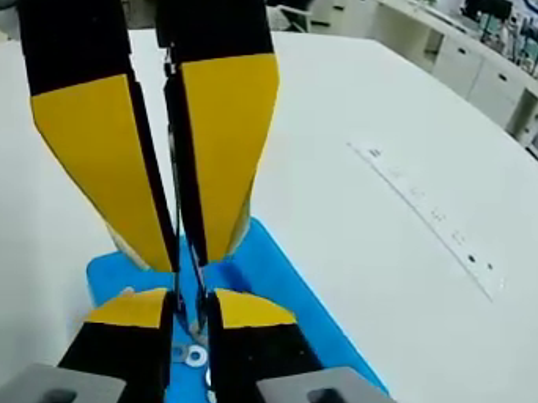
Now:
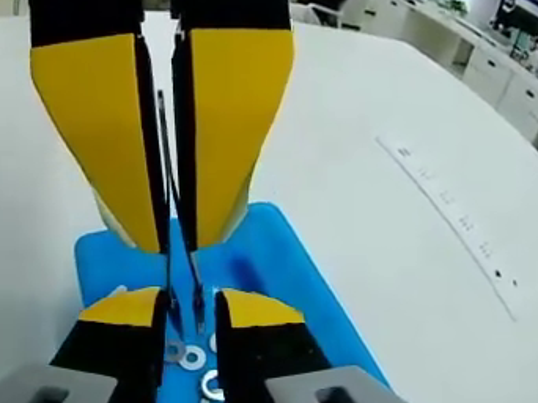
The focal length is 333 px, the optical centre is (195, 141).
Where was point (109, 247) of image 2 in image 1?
[113, 266]
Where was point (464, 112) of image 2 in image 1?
[434, 106]
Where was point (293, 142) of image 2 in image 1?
[268, 152]
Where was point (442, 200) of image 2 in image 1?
[414, 195]
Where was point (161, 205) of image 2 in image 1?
moved
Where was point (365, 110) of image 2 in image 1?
[336, 115]
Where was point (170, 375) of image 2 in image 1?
[177, 374]
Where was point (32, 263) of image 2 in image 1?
[41, 285]
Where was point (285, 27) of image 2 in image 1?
moved
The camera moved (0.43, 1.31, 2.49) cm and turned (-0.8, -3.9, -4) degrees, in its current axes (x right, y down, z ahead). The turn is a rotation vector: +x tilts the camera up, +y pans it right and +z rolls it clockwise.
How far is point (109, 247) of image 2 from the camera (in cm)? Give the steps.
In image 1: (113, 266)
Lens distortion: too large to triangulate
Depth by eye ≈ 16.6 cm
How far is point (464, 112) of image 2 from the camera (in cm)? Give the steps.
In image 1: (434, 106)
Lens distortion: too large to triangulate
Depth by eye ≈ 53.0 cm
